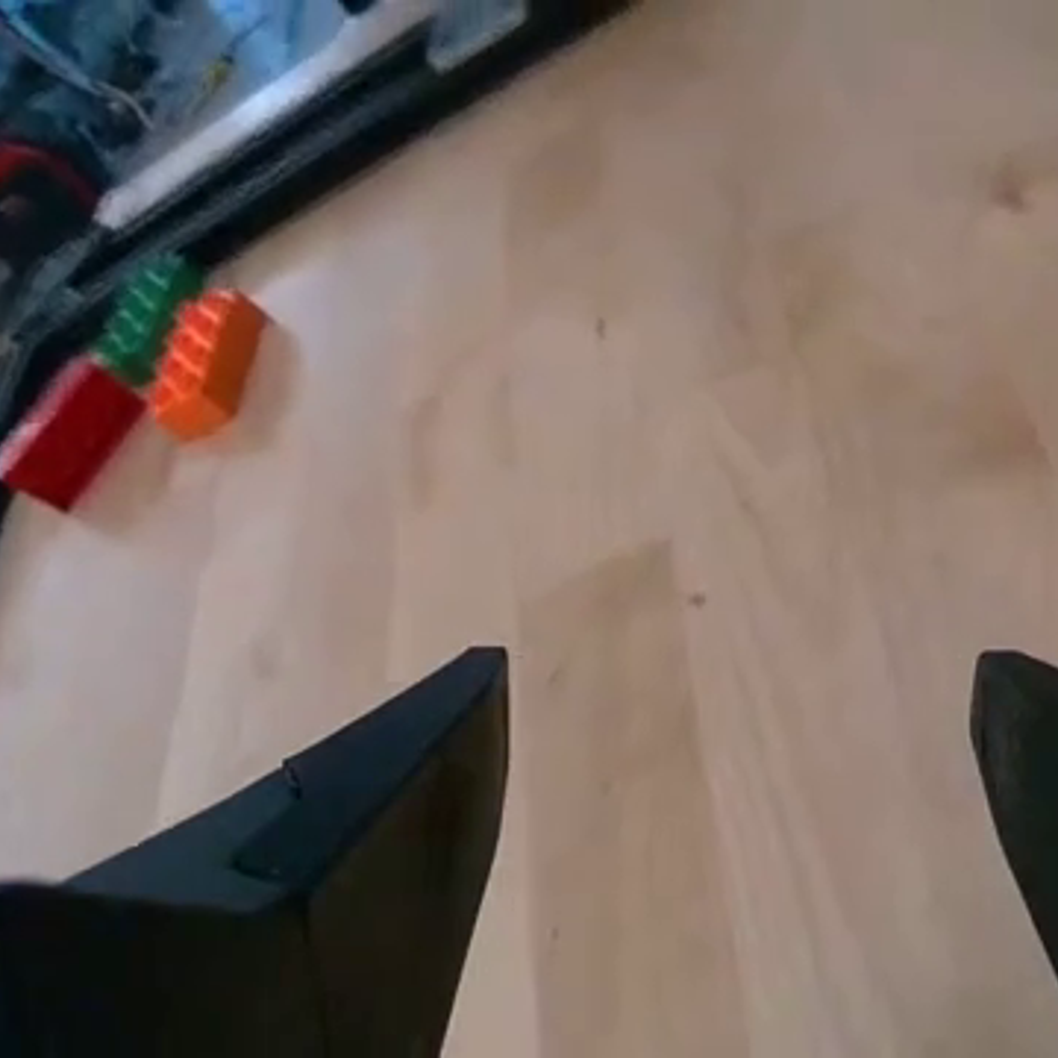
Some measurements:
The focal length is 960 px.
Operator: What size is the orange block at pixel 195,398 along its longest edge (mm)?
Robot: ~70 mm.
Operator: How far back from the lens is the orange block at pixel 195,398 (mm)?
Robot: ~392 mm.
